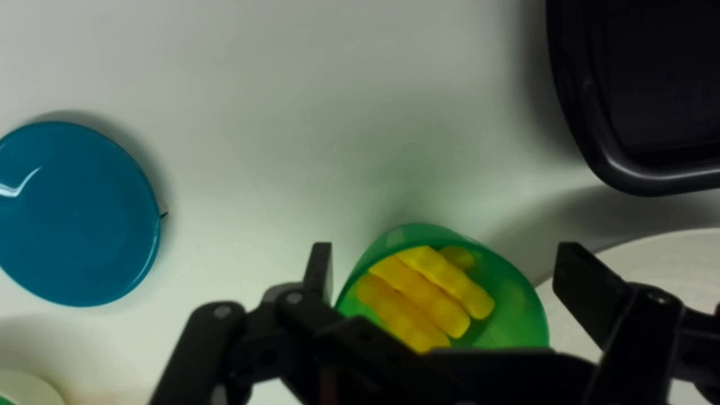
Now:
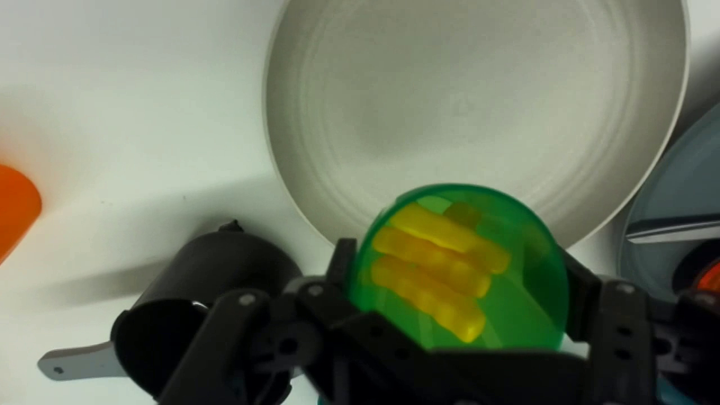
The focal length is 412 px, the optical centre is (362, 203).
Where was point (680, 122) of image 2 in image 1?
out of view
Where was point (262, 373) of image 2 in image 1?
on the gripper
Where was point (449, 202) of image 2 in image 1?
moved
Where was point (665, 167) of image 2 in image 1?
out of view
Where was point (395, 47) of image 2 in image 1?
hidden
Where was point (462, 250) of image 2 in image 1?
moved
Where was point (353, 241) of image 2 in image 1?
on the gripper
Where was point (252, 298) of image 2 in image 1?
on the gripper
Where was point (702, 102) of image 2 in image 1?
out of view
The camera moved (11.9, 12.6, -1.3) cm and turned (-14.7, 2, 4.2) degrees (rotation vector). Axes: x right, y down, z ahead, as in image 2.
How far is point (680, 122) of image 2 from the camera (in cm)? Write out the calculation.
Match in image 1: out of view, so can't triangulate
Estimated depth ≈ 28.5 cm
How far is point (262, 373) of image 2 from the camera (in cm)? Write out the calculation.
Match in image 1: it moves with the camera, so can't triangulate
Estimated depth ≈ 11.1 cm
